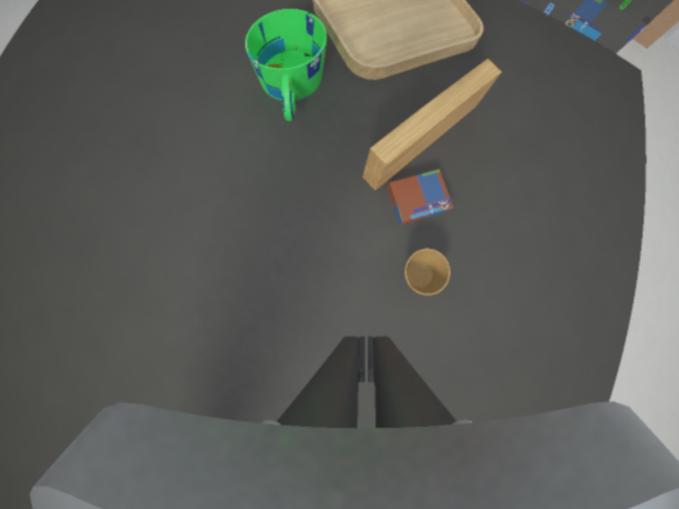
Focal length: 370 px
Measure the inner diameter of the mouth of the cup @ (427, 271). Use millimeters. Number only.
43

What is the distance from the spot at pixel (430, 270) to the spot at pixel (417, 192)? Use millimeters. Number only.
86

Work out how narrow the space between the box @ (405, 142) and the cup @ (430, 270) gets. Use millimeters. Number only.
80

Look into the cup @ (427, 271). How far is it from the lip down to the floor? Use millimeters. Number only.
34

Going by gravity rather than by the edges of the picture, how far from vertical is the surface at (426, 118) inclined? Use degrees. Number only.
89

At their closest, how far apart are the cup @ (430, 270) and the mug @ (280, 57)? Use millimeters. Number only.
188

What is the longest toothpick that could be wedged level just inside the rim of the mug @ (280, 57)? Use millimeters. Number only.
85

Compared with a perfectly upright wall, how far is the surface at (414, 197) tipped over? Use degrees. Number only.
90

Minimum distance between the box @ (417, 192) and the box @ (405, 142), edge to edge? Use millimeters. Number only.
5

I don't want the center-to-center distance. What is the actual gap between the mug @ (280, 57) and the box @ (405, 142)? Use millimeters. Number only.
93

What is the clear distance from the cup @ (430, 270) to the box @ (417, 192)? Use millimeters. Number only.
37

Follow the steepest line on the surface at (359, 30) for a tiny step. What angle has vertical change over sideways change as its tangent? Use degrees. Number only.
0

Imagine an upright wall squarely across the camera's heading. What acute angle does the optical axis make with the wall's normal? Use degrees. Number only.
84

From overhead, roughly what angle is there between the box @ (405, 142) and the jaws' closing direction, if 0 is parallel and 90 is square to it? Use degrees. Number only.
42

